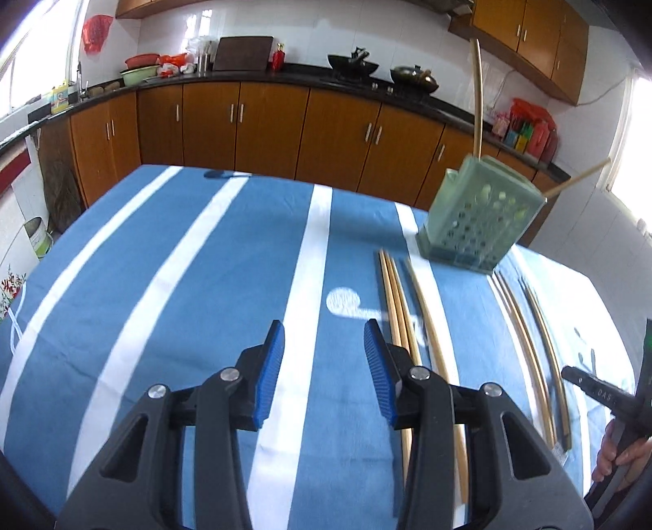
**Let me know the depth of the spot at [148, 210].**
Estimated at 10.6 inches.

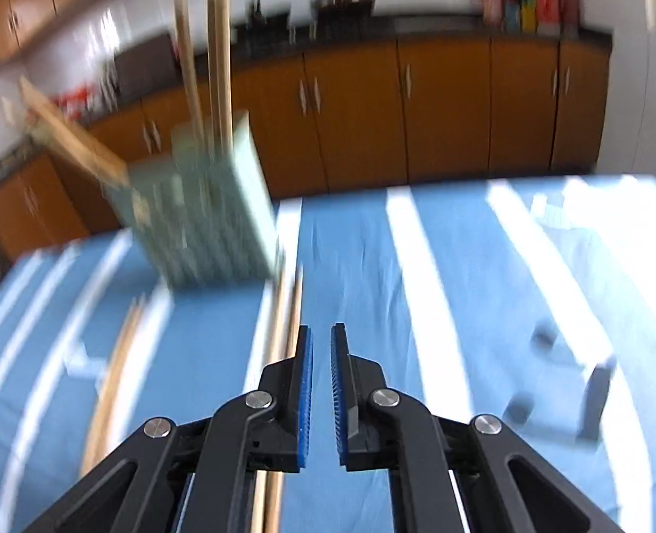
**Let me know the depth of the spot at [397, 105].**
Estimated at 49.1 inches.

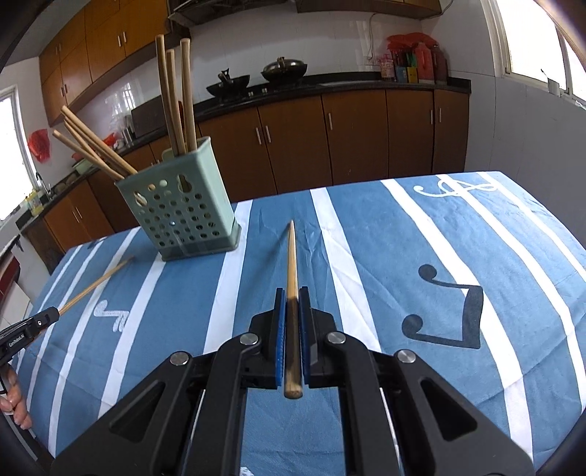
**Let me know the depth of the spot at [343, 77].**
Estimated at 58.7 inches.

